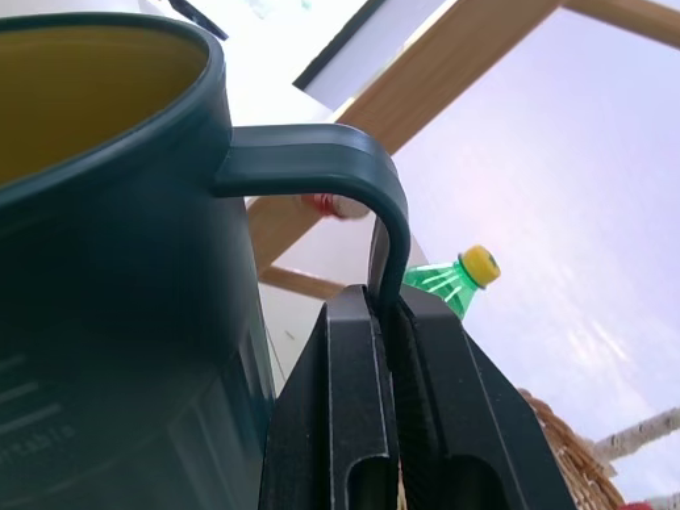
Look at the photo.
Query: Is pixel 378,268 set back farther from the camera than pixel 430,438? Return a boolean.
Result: True
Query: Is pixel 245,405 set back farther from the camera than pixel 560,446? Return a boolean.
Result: False
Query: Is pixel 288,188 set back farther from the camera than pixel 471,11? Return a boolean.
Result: False
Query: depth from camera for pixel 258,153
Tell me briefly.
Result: 3.0 inches.
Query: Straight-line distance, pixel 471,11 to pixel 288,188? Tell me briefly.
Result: ~4.5 inches
